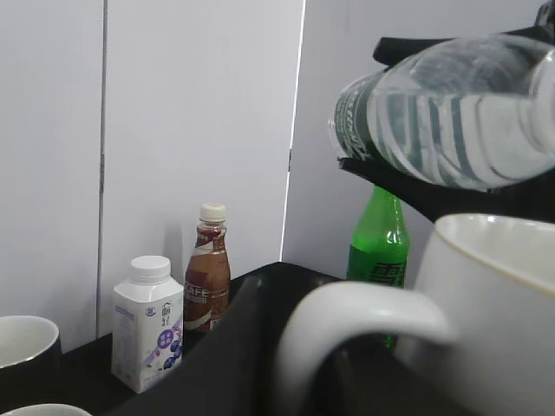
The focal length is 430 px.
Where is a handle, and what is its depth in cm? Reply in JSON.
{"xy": [365, 321], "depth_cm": 7.9}
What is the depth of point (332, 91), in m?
0.78
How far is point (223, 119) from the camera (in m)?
0.64
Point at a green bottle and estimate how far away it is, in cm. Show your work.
Location: (377, 246)
Opposite edges: (354, 231), (409, 240)
Apparent size = √((409 - 354)² + (240 - 231)²) = 56 px
Physical size ≈ 5.7 cm
Depth = focal length · physical size / apparent size = 430 · 5.7 / 56 = 43.8 cm
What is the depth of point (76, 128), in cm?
44.7
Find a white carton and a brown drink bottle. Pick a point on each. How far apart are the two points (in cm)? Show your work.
White carton: pixel (147, 321), depth ≈ 41.3 cm
Brown drink bottle: pixel (207, 268), depth ≈ 53.0 cm
Difference in the image plane ≈ 4.9 cm
Depth difference = 53.0 - 41.3 = 11.7 cm
Straight-line distance = √(difference in the image plane² + depth difference²) = √(4.9² + 11.7²) = 12.7 cm
